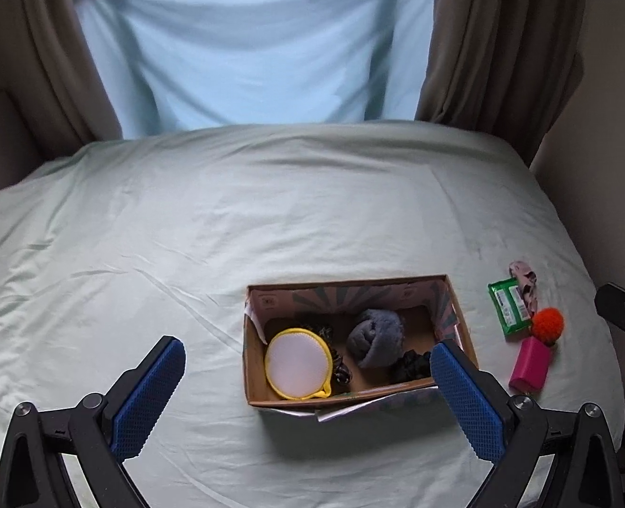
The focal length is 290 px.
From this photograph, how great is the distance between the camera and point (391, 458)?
12.64 inches

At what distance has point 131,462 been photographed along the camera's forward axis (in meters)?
0.291

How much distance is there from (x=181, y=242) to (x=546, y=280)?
81.5cm

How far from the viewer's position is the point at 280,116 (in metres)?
0.944

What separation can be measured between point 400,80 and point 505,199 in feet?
1.762

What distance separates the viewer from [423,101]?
81.9 cm

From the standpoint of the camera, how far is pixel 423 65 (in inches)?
31.54

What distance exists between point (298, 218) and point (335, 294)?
8.87 inches

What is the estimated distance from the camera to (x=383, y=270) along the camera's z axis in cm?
52.8

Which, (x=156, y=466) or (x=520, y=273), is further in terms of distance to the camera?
(x=520, y=273)

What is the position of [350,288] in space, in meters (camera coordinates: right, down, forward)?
(0.055, 0.049, 0.417)

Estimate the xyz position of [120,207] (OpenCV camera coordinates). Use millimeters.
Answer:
(-480, -122, 614)

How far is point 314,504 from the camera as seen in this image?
0.905 ft

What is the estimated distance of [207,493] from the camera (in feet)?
0.914

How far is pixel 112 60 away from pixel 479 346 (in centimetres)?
133.9

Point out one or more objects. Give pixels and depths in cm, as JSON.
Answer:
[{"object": "bed", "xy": [165, 231], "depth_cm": 56.4}, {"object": "green wipes packet", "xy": [508, 306], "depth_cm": 46.8}, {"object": "magenta block", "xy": [530, 363], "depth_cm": 37.9}, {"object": "cardboard box", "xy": [256, 375], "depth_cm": 34.9}, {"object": "orange pom-pom", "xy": [546, 326], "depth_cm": 40.5}]

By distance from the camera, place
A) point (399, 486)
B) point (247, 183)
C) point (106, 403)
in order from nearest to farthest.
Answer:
point (106, 403)
point (399, 486)
point (247, 183)

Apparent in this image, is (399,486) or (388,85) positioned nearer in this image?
(399,486)
